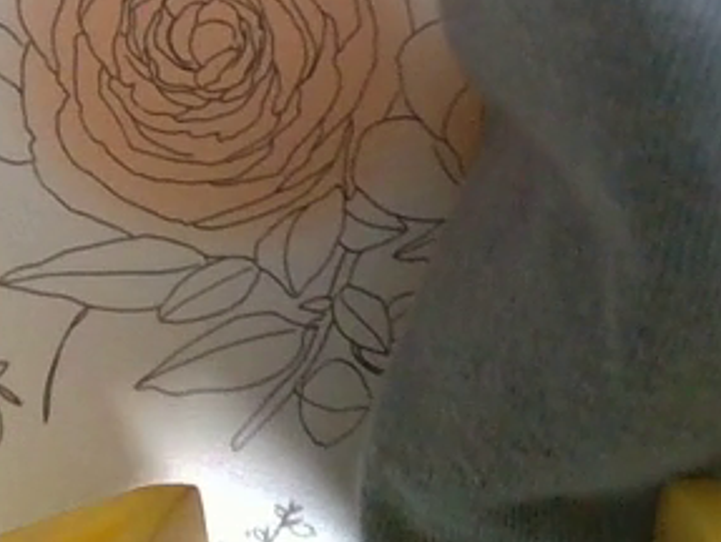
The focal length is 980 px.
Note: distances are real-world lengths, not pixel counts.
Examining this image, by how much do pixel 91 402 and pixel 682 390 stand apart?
0.058m

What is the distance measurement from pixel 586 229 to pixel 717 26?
22 millimetres

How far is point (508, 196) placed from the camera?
0.099m

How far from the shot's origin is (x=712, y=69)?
0.261 ft

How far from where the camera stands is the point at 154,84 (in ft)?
0.321

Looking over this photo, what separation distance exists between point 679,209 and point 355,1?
0.041 m

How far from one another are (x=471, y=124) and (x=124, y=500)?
54 millimetres

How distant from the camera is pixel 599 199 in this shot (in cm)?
8.8

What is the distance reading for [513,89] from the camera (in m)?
0.092

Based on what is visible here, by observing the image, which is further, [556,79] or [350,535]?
[350,535]

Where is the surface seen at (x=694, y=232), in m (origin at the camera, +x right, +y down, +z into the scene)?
(0.030, -0.003, 0.085)

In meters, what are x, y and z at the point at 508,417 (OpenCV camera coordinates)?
(0.014, 0.014, 0.095)

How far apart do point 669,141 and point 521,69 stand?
1.5 centimetres

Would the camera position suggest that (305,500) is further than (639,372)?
Yes

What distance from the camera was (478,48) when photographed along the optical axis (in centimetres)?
9.3

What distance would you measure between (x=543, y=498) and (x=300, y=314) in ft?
0.105

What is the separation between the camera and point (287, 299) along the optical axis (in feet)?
0.352

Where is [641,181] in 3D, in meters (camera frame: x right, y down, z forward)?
(0.025, -0.008, 0.085)

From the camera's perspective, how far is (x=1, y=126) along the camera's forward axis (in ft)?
0.307

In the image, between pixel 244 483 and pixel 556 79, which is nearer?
pixel 556 79

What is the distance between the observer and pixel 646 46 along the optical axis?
0.263 feet
